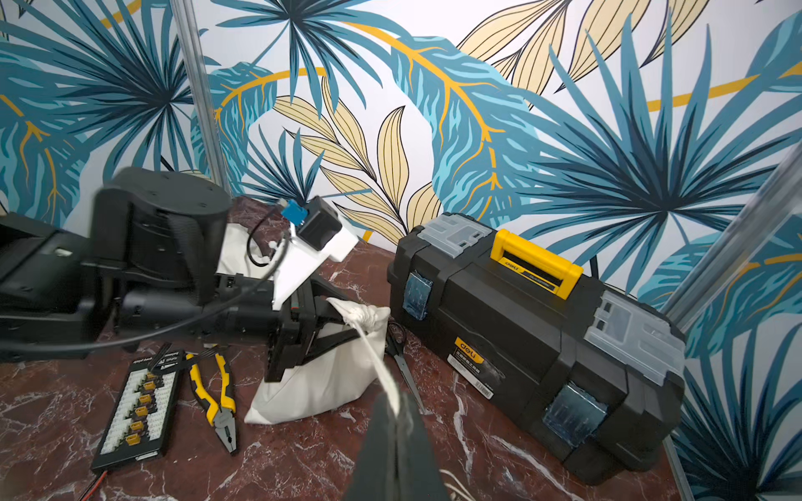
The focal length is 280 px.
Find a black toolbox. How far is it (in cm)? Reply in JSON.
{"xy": [569, 353], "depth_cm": 34.4}
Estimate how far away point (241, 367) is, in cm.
46.3
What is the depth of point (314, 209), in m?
0.235
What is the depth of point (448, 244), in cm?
47.9
